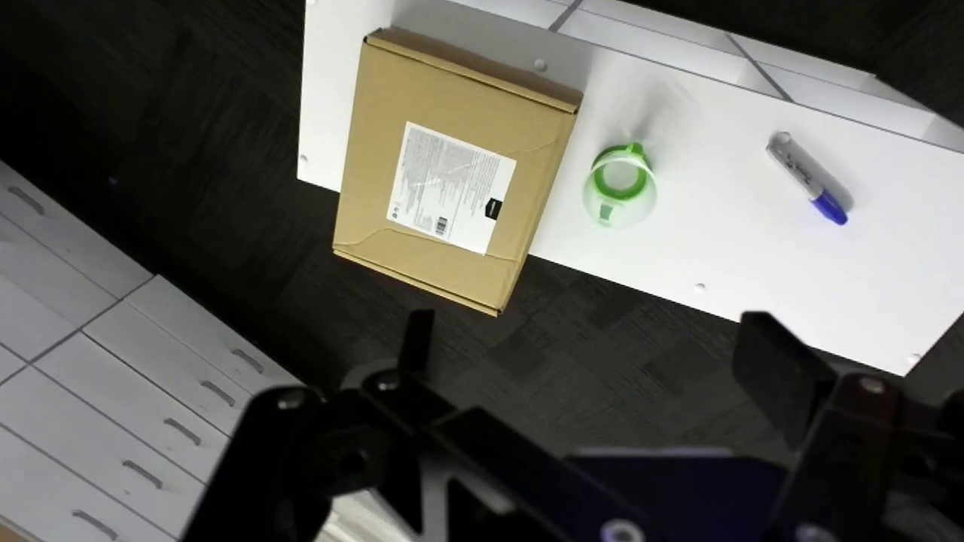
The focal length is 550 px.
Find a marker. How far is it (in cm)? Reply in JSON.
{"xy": [810, 183], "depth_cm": 64.8}
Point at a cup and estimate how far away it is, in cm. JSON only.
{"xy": [620, 200], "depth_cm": 72.1}
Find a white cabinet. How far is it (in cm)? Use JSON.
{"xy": [715, 234], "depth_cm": 72.5}
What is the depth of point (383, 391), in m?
0.111
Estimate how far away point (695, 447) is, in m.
1.750
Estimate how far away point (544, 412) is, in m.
1.826
